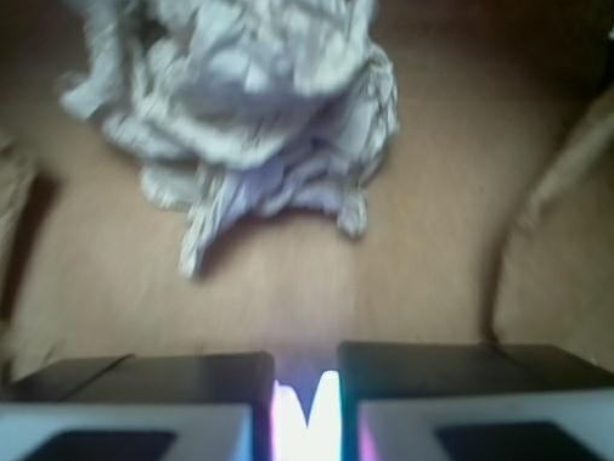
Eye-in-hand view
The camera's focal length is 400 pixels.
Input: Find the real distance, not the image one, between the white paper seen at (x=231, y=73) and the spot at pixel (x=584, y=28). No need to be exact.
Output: 4 inches.
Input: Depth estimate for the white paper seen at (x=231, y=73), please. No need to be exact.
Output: 2 inches.
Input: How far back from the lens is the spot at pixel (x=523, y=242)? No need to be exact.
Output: 3 inches.
